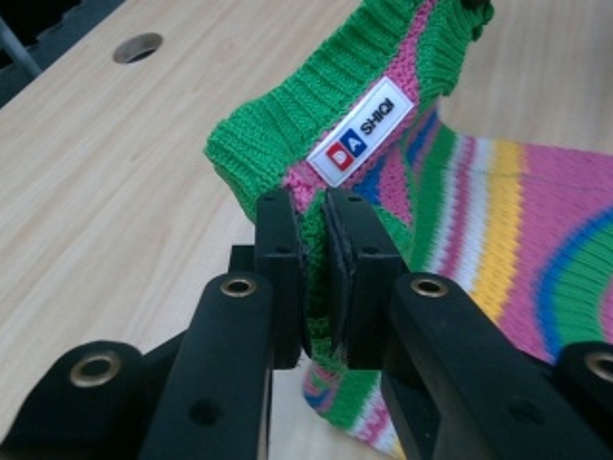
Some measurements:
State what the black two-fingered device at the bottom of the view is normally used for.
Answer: Gripping and holding objects.
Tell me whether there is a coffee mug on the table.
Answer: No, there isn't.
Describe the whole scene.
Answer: A black two-fingered gripper is pinching a colourful knitted item over a light wood-grain tabletop. The knit has green ribbing and stripes of pink, white, yellow, blue and green, with a small label attached. A round hole can be seen in the tabletop at the upper left.
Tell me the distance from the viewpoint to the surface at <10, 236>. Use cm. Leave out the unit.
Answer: 25.5
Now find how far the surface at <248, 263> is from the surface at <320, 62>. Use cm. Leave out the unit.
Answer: 7.4
